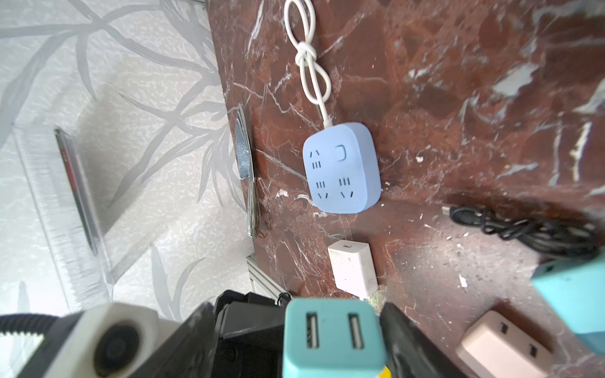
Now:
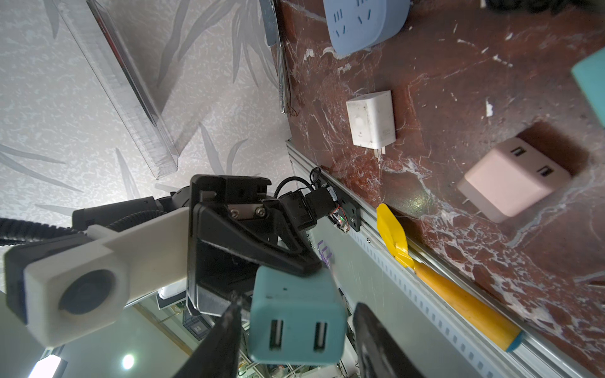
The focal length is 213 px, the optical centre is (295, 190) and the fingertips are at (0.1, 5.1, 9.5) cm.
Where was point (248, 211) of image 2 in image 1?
out of view
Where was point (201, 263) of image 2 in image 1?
out of view
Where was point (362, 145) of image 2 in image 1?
[348, 291]
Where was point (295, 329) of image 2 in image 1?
out of view
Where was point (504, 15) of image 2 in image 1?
[461, 225]
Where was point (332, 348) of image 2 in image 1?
out of view
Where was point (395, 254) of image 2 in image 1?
out of view
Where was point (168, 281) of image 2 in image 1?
out of view
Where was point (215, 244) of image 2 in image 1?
out of view
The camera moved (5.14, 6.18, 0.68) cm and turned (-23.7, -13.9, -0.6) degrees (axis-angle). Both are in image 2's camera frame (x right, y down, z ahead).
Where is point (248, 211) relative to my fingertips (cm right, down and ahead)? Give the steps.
Match in image 1: out of view, so can't triangulate
Depth ~ 15.6 cm
Right of the camera = (x - centre x) * depth / focal length = (248 - 295) * 15.6 / 213 = -3.4 cm
Down from the camera = (y - centre y) * depth / focal length = (211 - 190) * 15.6 / 213 = 1.5 cm
From the fingertips = (right, down, depth) - fingertips = (-3.4, 1.5, 15.6) - (0.1, 5.1, 9.5) = (-3.5, -3.6, 6.1) cm
Between the fingers? no
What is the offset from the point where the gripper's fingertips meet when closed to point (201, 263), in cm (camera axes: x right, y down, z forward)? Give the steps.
Match in image 1: out of view, so can't triangulate
Depth ~ 14.3 cm
Right of the camera ~ -6.3 cm
Down from the camera ~ 4.6 cm
From the fingertips = (right, down, depth) - fingertips = (-6.3, 4.6, 14.3) - (0.1, 5.1, 9.5) = (-6.4, -0.5, 4.8) cm
Between the fingers? no
